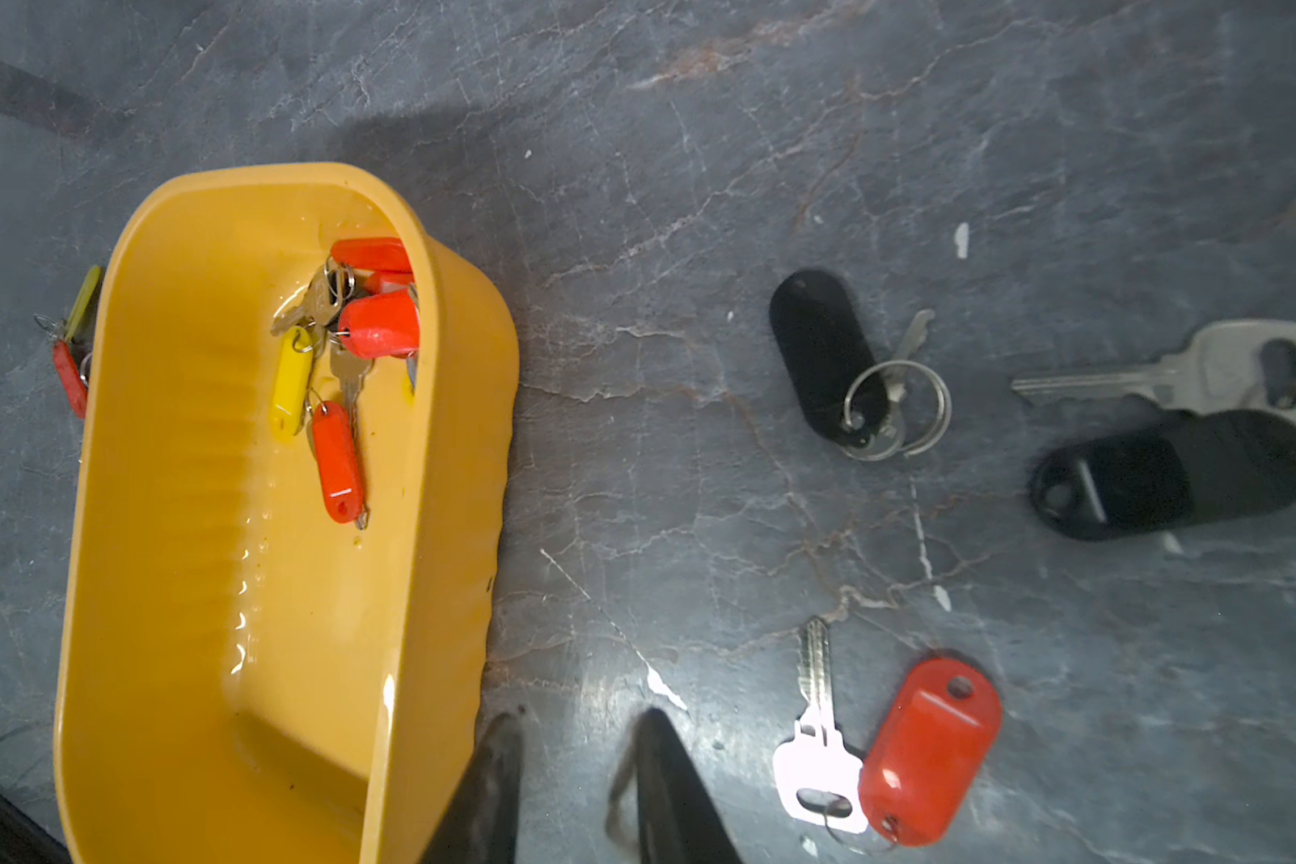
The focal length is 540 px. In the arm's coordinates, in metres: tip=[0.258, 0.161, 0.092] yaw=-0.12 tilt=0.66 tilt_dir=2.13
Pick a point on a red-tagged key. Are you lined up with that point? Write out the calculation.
Red-tagged key: at (936, 736)
Where the gripper would land if it went straight down: (701, 592)
Error right in the picture ~ 0.063 m
Error up in the picture ~ -0.027 m
Picture right, in the arm's axes = (cos(yaw), sin(yaw)) = (cos(-0.12), sin(-0.12)) = (0.993, -0.120)
Picture up, in the arm's axes = (-sin(yaw), cos(yaw)) = (0.120, 0.993)
Move = error right * picture right + error up * picture up = 0.063 * (0.993, -0.120) + (-0.027) * (0.120, 0.993) = (0.059, -0.034) m
New position = tip + move = (0.258, 0.161) + (0.059, -0.034) = (0.317, 0.127) m
Length of the move = sqrt(0.059**2 + (-0.034)**2) = 0.068 m
Lined up (within 0.02 m)? 0.068 >= 0.02, so no
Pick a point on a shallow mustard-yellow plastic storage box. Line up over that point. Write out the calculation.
Shallow mustard-yellow plastic storage box: at (273, 649)
Where the gripper would land if it went straight down: (701, 592)
Error right in the picture ~ -0.197 m
Error up in the picture ~ -0.047 m
Picture right, in the arm's axes = (cos(yaw), sin(yaw)) = (cos(-0.12), sin(-0.12)) = (0.993, -0.120)
Picture up, in the arm's axes = (-sin(yaw), cos(yaw)) = (0.120, 0.993)
Move = error right * picture right + error up * picture up = -0.197 * (0.993, -0.120) + (-0.047) * (0.120, 0.993) = (-0.201, -0.023) m
New position = tip + move = (0.258, 0.161) + (-0.201, -0.023) = (0.057, 0.138) m
Length of the move = sqrt((-0.201)**2 + (-0.023)**2) = 0.202 m
Lined up already (within 0.02 m)? 0.202 >= 0.02, so no
